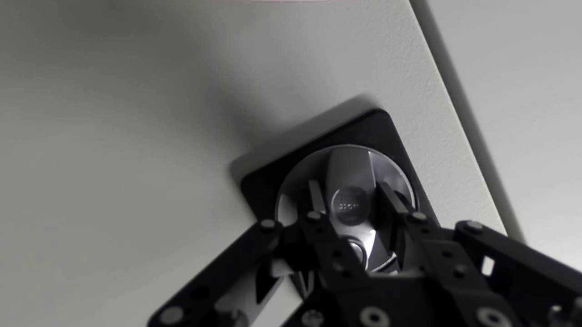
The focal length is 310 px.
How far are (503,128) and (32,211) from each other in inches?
10.28

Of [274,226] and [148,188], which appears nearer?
[274,226]

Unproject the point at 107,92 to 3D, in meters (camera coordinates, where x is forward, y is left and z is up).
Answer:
(0.158, 0.091, 0.036)

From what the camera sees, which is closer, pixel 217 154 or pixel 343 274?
pixel 343 274

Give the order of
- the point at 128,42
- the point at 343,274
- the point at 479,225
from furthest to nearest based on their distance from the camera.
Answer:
the point at 128,42, the point at 479,225, the point at 343,274

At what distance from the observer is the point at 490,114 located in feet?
0.553

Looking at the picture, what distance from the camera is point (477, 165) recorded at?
0.175 m

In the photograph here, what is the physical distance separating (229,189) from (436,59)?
0.131m

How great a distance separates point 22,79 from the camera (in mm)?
154

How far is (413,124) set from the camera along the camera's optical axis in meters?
0.169

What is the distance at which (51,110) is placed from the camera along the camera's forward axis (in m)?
0.159

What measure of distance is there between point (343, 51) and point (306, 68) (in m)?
0.021

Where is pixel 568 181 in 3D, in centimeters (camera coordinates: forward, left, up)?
(17.5, -15.9, -1.1)

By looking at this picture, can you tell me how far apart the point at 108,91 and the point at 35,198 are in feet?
0.238

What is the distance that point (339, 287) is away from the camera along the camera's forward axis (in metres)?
0.080

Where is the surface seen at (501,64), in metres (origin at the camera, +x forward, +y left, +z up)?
(0.162, -0.112, 0.051)

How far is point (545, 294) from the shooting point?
3.61 inches

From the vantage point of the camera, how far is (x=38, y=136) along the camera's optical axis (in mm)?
161

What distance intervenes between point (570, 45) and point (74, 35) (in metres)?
0.247

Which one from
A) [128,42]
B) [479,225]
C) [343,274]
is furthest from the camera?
[128,42]

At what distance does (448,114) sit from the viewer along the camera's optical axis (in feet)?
0.555

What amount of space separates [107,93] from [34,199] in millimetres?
72

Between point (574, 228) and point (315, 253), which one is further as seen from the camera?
point (574, 228)
